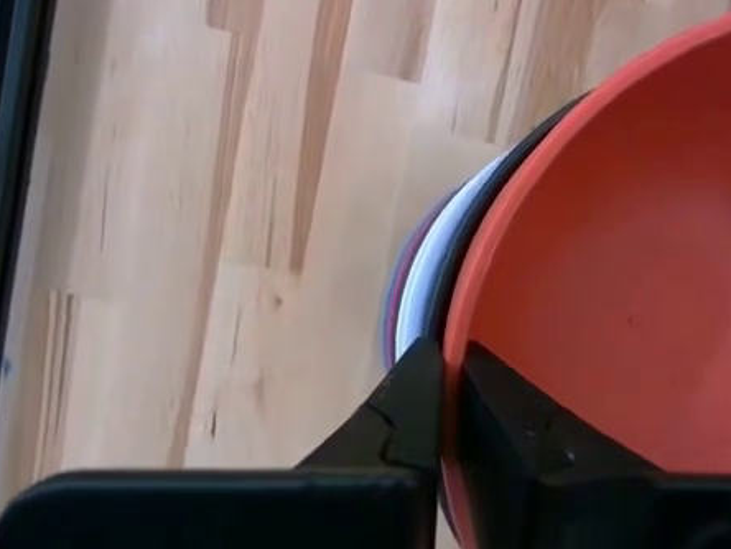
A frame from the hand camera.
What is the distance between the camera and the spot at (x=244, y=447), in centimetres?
29.5 centimetres
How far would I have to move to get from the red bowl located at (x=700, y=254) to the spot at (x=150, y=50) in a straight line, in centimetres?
26.7 centimetres
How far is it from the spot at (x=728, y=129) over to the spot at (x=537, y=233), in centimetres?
5.2 centimetres
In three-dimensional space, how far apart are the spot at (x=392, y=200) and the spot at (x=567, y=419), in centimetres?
22.9 centimetres
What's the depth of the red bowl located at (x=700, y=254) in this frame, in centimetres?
13.3 centimetres
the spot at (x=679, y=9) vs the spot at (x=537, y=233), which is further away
The spot at (x=679, y=9)
